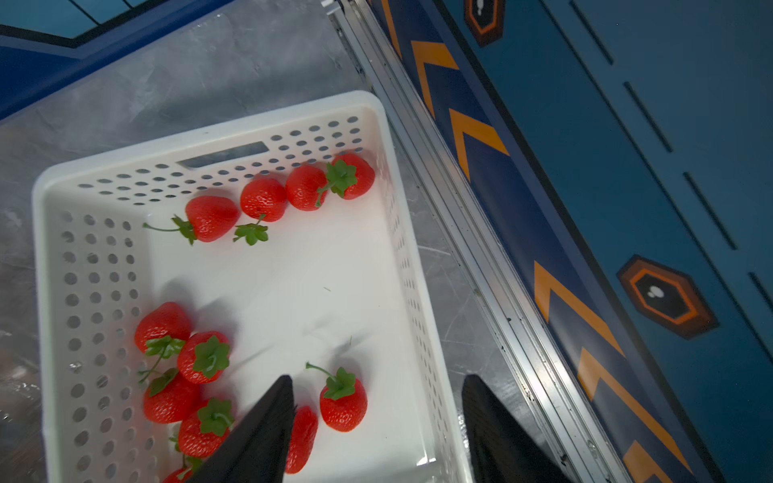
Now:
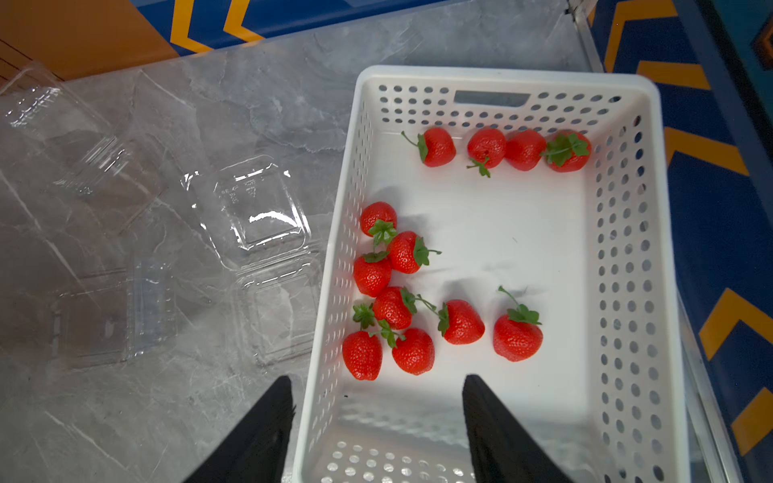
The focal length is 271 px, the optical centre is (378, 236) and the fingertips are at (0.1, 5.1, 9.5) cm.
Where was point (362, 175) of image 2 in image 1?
[113, 289]
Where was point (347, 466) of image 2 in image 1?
out of view
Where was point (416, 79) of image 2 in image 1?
[114, 168]
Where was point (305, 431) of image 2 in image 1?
out of view
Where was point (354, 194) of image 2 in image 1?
[108, 320]
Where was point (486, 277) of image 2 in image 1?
[308, 342]
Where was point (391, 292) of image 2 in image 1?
[190, 419]
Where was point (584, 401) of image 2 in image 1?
[430, 432]
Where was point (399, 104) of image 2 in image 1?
[130, 190]
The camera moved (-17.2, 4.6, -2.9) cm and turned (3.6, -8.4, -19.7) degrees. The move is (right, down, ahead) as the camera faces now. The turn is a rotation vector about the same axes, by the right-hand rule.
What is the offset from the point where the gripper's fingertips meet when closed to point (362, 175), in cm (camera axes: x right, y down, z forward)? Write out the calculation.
Match in image 1: (113, 289)
Lens distortion: small
Without the rotation = (113, 289) rotated by (-3.6, 8.4, 19.7) degrees = (176, 223)
Disparity in x = 176 − 362 = -186 px
Pixels from centre = 176 − 378 = -202 px
Depth = (focal length × move right − pixels from centre × move ahead) / disparity = (271 × (-17.2) − (-202) × (-2.9)) / (-186) = (-4661.2 − 585.8) / (-186) = -5247 / (-186) = 28.2 cm
Right of the camera ≈ -1.6 cm
Down from the camera ≈ -5.9 cm
Offset = (right, down, depth) − fingertips = (-1.6, -5.9, 28.2) − (0.1, 5.1, 9.5) = (-1.7, -11.0, 18.7) cm
Between the fingers? no
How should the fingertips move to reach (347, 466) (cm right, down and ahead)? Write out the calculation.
Match in image 1: out of view, so can't triangulate
Depth ≈ 22.4 cm
Right of the camera ≈ -2.6 cm
Down from the camera ≈ 17.8 cm
Offset = (right, down, depth) − fingertips = (-2.6, 17.8, 22.4) − (0.1, 5.1, 9.5) = (-2.7, 12.7, 12.9) cm
Between the fingers? no
